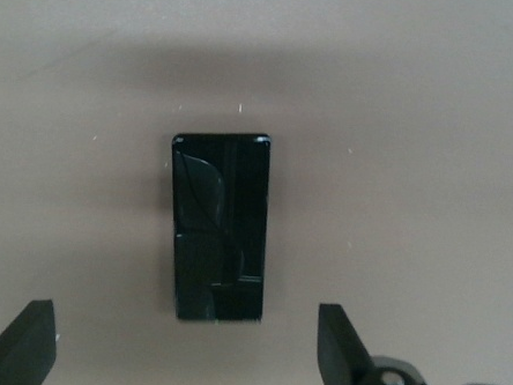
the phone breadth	7cm
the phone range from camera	33cm
